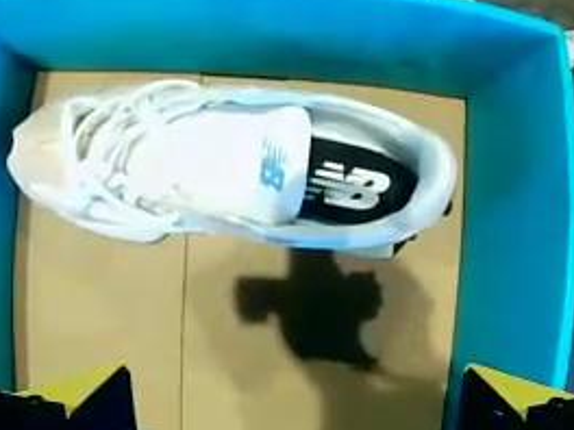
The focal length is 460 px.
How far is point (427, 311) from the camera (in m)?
0.338
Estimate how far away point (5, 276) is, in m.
0.301
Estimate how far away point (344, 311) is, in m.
0.332
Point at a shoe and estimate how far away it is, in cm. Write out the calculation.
Position in the image: (144, 161)
Opposite edges: (227, 232), (236, 87)
Size in the image = sqrt((236 - 227)^2 + (232 - 87)^2) = 145 px
Physical size ≈ 7.8 cm
Depth = focal length * physical size / size in the image = 460 * 7.8 / 145 = 24.7 cm
